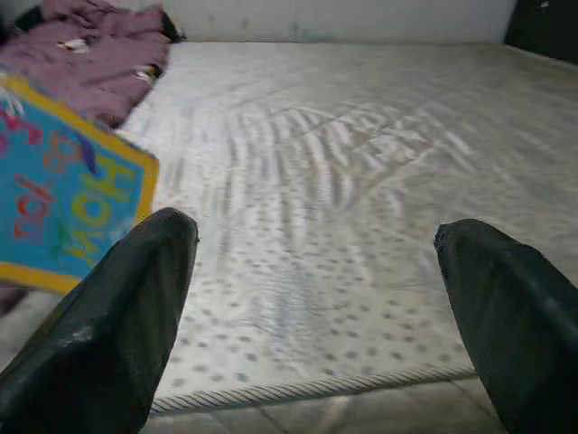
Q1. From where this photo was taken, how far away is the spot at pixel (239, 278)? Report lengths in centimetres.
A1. Maybe 35.9 cm.

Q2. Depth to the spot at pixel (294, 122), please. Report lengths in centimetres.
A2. That's 70.2 cm.

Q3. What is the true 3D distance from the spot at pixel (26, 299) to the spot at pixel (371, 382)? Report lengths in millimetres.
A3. It's about 306 mm.

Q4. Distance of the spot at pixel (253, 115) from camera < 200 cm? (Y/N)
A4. Y

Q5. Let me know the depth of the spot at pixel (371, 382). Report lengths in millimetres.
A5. Roughly 273 mm from the viewpoint.

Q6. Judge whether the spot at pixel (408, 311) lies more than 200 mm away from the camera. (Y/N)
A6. Y

